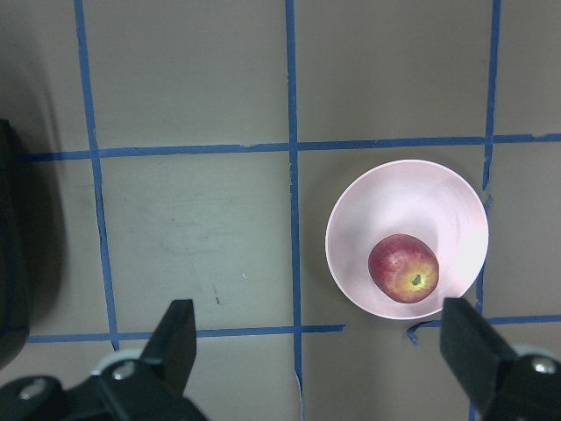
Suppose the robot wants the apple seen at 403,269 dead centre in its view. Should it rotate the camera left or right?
right
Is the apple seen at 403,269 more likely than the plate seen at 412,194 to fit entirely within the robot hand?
yes
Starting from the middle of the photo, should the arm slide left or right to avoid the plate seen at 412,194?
left
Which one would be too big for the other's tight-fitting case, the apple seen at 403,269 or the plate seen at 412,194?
the plate
